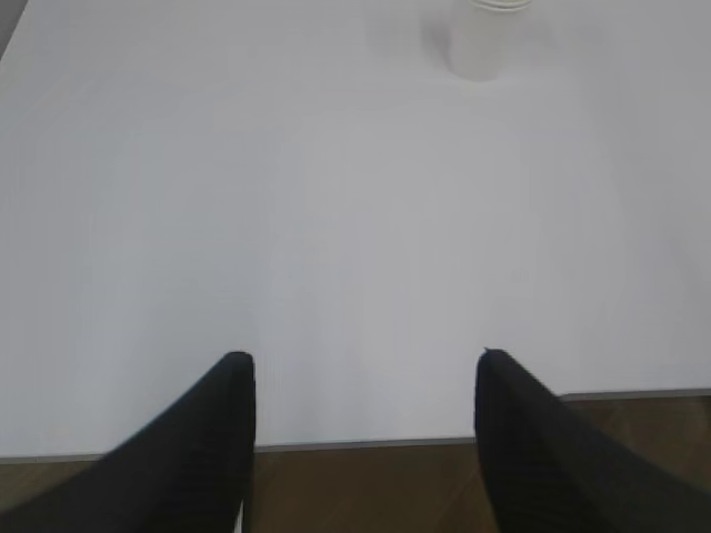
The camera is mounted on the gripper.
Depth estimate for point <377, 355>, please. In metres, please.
roughly 0.369 m

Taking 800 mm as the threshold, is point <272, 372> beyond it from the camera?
no

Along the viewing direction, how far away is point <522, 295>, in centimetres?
roughly 39.7 cm

